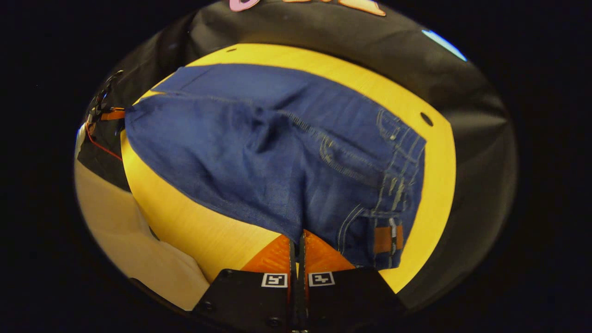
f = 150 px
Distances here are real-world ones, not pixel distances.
distance between the spot at (215, 231) and the spot at (338, 79): 44.8cm
depth to the spot at (215, 231): 17.7cm
distance between the spot at (258, 232) and the spot at (344, 84): 39.8cm
spatial distance the spot at (262, 167) to the spot at (234, 232): 11.3cm
